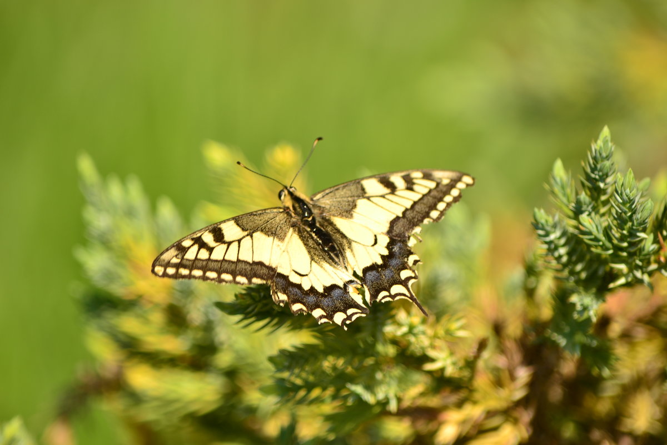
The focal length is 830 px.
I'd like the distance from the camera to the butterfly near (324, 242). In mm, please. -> 194mm
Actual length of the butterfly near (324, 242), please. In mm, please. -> 72mm
